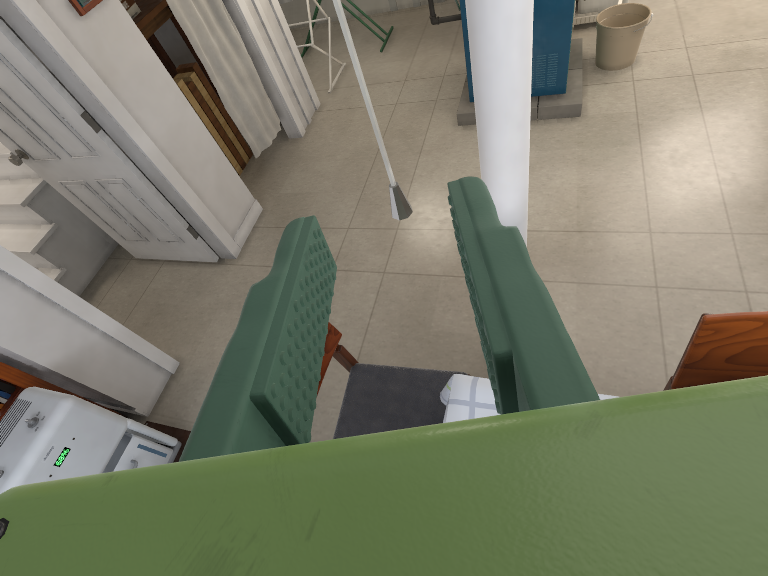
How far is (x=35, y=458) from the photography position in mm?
1310

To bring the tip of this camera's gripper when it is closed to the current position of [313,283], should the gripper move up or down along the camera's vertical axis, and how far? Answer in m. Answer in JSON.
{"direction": "down", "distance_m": 0.025}

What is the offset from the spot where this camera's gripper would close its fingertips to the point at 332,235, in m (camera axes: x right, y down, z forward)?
(-0.303, -0.281, 2.275)

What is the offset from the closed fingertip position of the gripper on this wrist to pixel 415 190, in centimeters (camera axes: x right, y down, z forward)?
(18.6, -55.3, 231.2)

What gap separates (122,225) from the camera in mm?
2423

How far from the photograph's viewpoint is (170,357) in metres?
2.10

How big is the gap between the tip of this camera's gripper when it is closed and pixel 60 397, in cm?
172.2

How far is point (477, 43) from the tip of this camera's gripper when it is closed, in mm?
641

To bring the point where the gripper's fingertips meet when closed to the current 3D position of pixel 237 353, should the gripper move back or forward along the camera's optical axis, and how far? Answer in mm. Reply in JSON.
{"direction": "back", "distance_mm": 56}

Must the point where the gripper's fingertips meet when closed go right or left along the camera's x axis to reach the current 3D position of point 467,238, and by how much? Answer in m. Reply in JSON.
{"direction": "right", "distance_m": 0.019}

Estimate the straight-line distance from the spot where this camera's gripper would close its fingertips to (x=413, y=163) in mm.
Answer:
2580

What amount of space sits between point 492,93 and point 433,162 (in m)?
1.91

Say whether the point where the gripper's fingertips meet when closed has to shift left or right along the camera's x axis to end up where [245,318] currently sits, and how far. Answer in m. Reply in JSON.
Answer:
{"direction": "left", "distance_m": 0.034}

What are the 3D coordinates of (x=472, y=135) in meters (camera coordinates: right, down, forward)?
(0.559, -0.964, 2.611)

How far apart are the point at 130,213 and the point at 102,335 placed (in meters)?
0.82

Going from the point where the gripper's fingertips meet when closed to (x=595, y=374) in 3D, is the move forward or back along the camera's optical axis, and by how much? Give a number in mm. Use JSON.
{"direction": "forward", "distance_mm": 1454}

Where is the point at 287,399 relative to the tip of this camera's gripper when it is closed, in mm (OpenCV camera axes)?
(-21, 50, -59)

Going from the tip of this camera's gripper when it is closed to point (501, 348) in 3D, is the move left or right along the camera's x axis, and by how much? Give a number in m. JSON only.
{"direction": "right", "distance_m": 0.019}

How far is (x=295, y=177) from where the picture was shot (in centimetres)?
284.3

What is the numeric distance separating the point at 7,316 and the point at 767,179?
3.17 m
